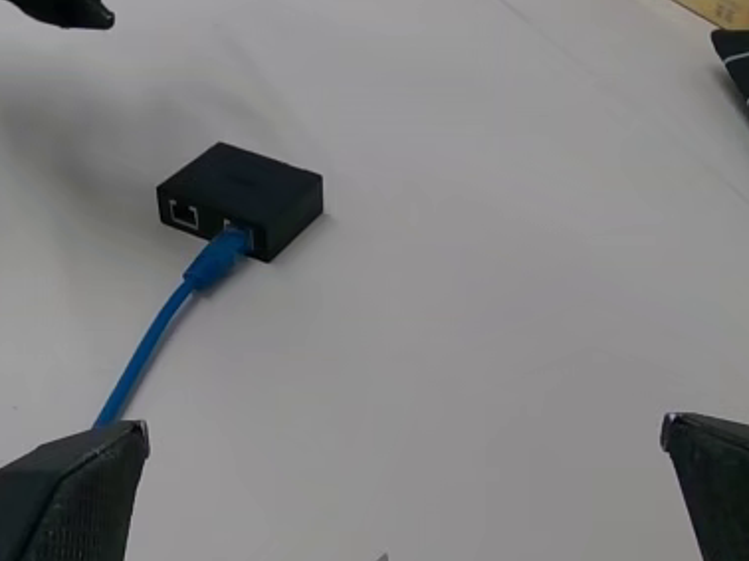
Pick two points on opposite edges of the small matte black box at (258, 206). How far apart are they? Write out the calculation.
Real span: about 6.0 cm
Opposite edges: (171, 178), (308, 223)
Span in pixels = sqrt((308 - 171)^2 + (223 - 178)^2) = 144 px
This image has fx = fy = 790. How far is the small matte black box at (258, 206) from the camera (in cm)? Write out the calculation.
Distance from the camera = focal length * real span / span in pixels = 790 * 6.0 / 144 = 32.9 cm
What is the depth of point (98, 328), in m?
0.291
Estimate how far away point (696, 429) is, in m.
0.098
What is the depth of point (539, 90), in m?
0.432
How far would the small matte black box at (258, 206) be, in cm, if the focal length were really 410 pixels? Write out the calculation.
Distance from the camera = focal length * real span / span in pixels = 410 * 6.0 / 144 = 17.1 cm
